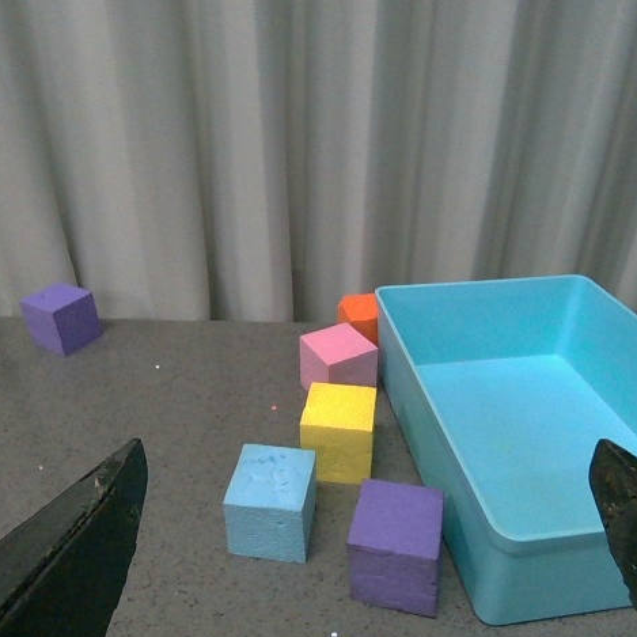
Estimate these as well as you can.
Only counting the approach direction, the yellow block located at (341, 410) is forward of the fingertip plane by 11.1 inches.
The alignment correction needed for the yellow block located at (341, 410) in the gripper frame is 0.6 inches right and 8.3 inches down.
